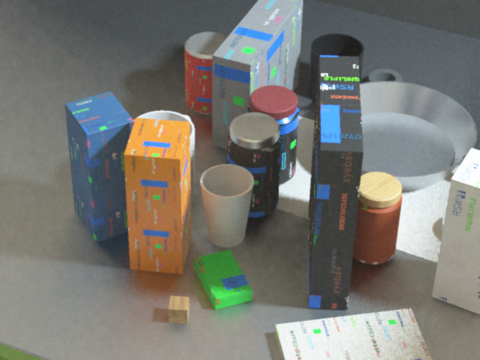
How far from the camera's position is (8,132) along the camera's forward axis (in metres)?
1.816

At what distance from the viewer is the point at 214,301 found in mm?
1521

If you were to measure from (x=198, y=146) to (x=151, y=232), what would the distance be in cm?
28.9

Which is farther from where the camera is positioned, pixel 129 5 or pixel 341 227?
pixel 129 5

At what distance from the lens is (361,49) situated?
1875 millimetres

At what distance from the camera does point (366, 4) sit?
6.881 ft

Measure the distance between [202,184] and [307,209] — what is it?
18.6cm

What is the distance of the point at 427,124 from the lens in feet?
6.040

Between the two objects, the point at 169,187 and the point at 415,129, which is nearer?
the point at 169,187

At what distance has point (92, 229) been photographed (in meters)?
1.617

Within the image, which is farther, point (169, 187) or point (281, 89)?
point (281, 89)

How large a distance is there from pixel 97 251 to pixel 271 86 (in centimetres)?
33.8

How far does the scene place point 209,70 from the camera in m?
1.803

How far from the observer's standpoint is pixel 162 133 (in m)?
1.496

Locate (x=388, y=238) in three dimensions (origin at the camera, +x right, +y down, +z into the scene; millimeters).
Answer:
(196, 76, 1566)

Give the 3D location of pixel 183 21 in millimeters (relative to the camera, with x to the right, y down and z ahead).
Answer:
(-99, -276, 2075)

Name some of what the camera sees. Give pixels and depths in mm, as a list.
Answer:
- box [334,181]: 1399 mm

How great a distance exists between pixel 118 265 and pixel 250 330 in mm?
211
